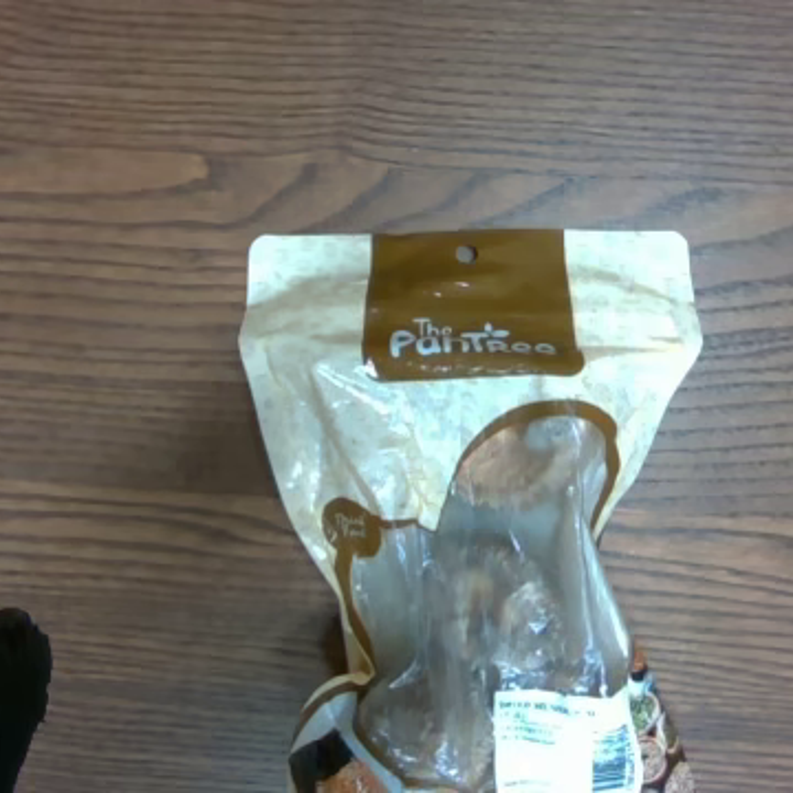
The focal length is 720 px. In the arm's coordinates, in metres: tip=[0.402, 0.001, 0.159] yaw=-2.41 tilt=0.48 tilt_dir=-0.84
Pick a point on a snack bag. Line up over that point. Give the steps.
Snack bag: at (470, 360)
Where the gripper would land: (420, 512)
Offset right in the image ≈ 0.015 m
Offset up in the image ≈ 0.048 m
Image right, in the arm's axes = (cos(yaw), sin(yaw)) = (cos(-2.41), sin(-2.41)) = (-0.744, -0.668)
Image up, in the arm's axes = (-sin(yaw), cos(yaw)) = (0.668, -0.744)
Move = offset right * image right + offset up * image up = 0.015 * (-0.744, -0.668) + 0.048 * (0.668, -0.744) = (0.021, -0.046) m
Goal = tip + move = (0.402, 0.001) + (0.021, -0.046) = (0.423, -0.045) m
Distance to move = sqrt(0.021^2 + (-0.046)^2) = 0.051 m
Already lined up (within 0.02 m)? 0.051 >= 0.02, so no
